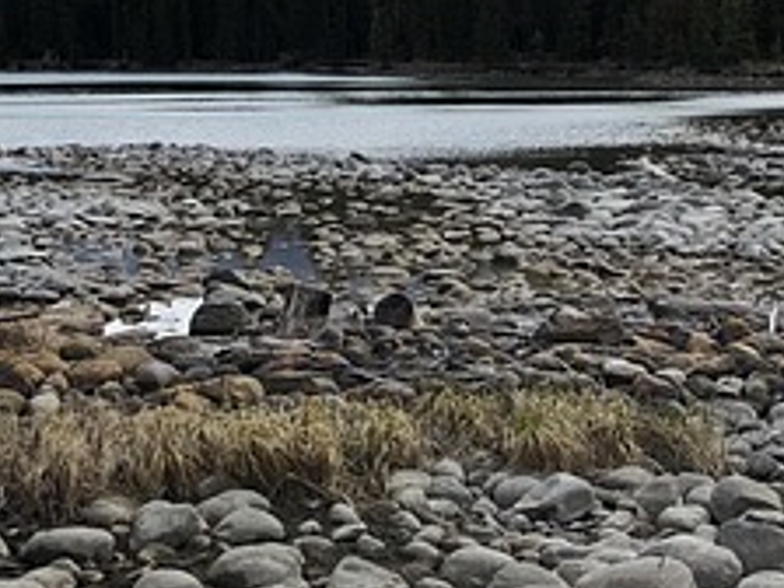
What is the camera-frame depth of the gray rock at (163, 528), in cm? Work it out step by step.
Opposite edges: (130, 524), (205, 526)
Real size parallel to the image plane ≈ 33.3 cm
Apparent size = √((205 - 130)² + (526 - 524)²) = 75 px
Focal length ≈ 1640 px
Distance from the camera = focal length × real size / apparent size = 1640 × 33.3 / 75 = 728.2 cm
